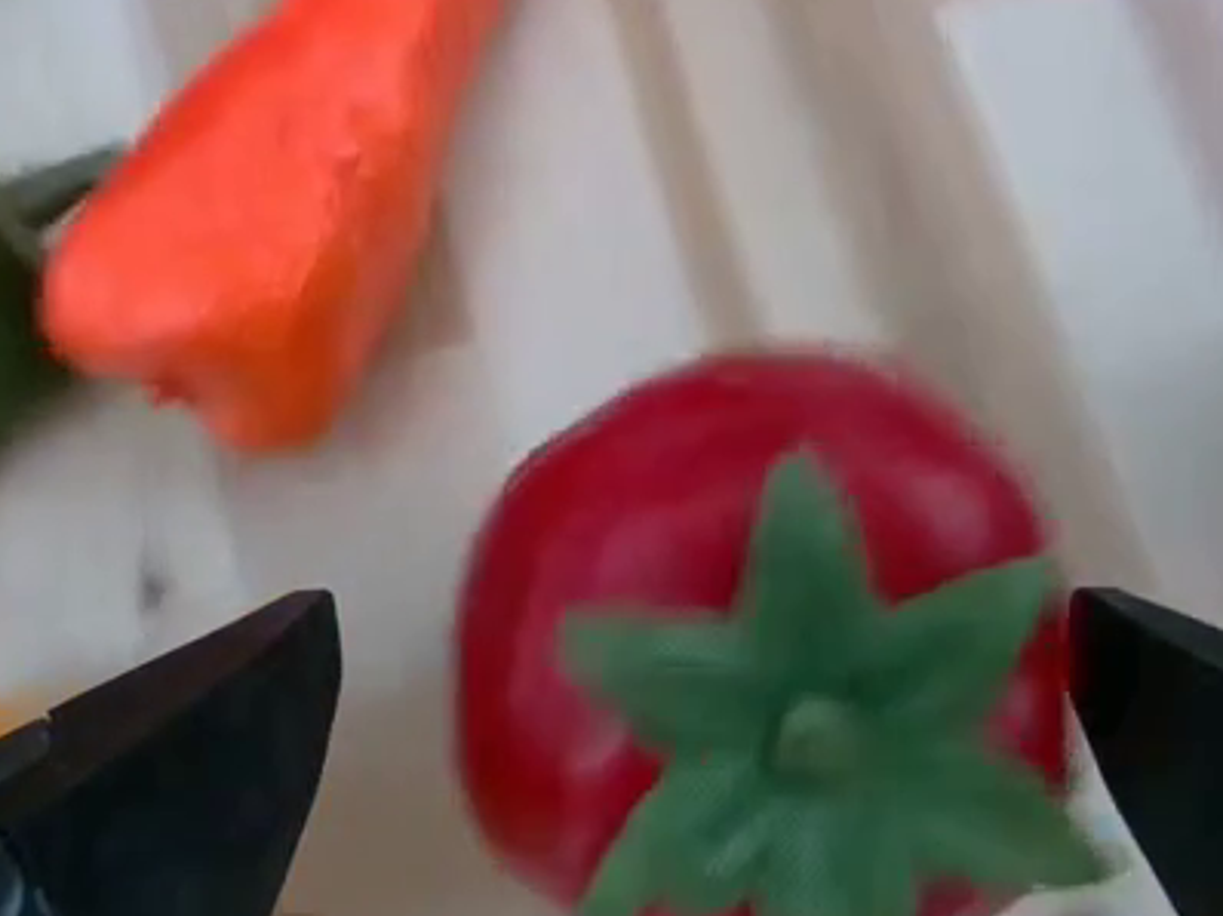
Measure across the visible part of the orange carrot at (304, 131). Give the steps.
Actual span ≈ 3.4 cm
Opposite edges: (200, 69), (435, 209)
Apparent span = sqrt((435 - 200)^2 + (209 - 69)^2) = 274 px
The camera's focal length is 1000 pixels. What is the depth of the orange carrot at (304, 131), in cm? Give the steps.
Distance from the camera = focal length * actual span / apparent span = 1000 * 3.4 / 274 = 12.4 cm
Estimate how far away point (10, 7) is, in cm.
16.2
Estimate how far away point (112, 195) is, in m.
0.12
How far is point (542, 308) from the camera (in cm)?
15.3
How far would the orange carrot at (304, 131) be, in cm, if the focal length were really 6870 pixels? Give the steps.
Distance from the camera = focal length * actual span / apparent span = 6870 * 3.4 / 274 = 85.2 cm
